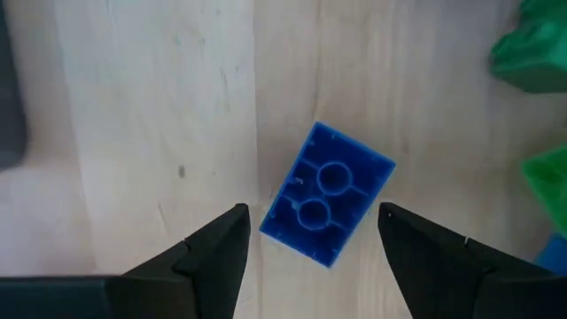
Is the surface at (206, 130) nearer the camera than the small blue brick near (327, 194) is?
No
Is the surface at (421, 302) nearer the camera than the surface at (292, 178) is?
Yes
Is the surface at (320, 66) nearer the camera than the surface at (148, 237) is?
Yes
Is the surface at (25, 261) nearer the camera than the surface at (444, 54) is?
No
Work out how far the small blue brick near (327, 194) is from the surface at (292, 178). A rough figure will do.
15 mm
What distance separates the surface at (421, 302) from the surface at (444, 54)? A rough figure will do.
93 mm
